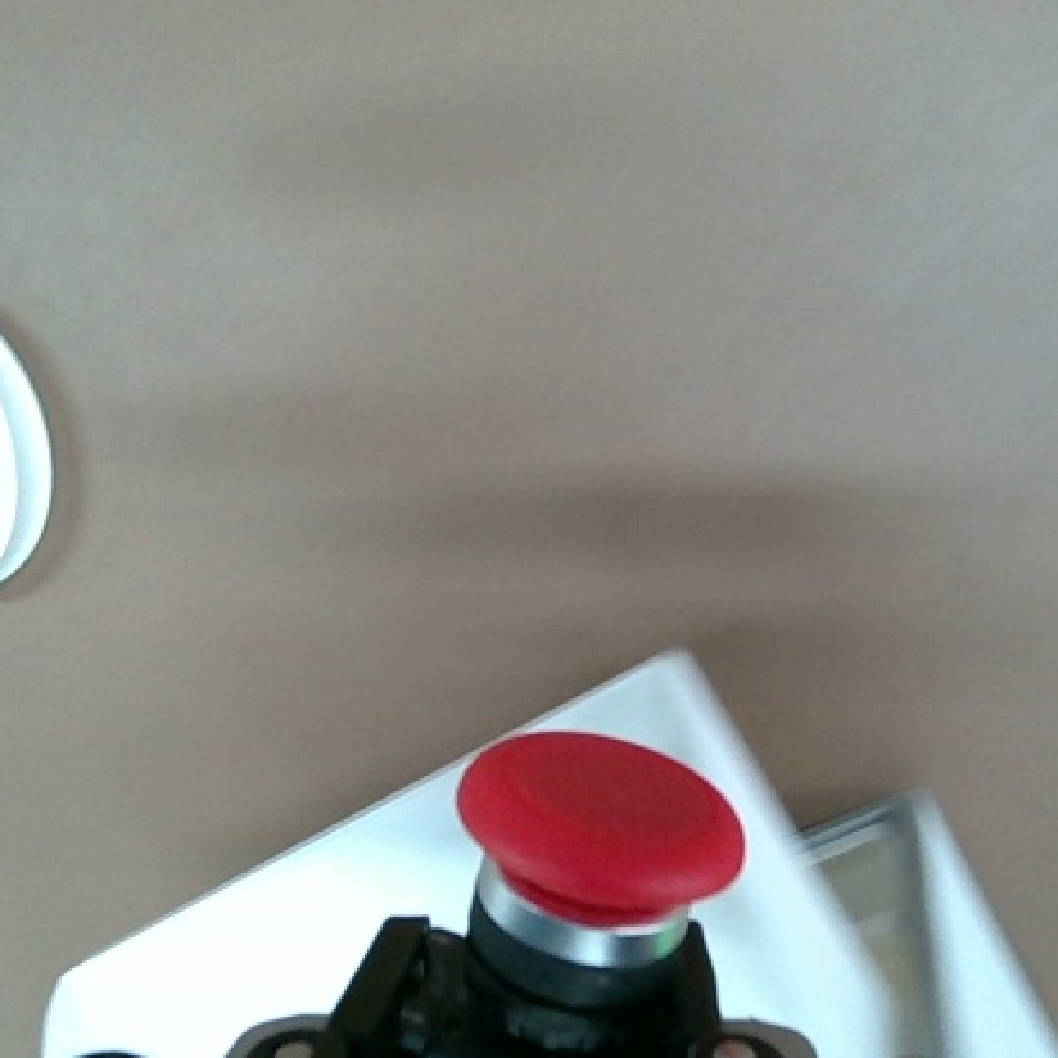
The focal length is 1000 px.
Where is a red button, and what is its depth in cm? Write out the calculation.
Position in the image: (602, 833)
Endpoints: (457, 796), (741, 867)
Span in pixels = √((741 - 457)² + (867 - 796)²) = 293 px
Real span ≈ 3.9 cm
Distance from the camera = focal length × real span / span in pixels = 1000 × 3.9 / 293 = 13.3 cm
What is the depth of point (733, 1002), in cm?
28.4
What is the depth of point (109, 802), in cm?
51.9
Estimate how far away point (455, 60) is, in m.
0.38
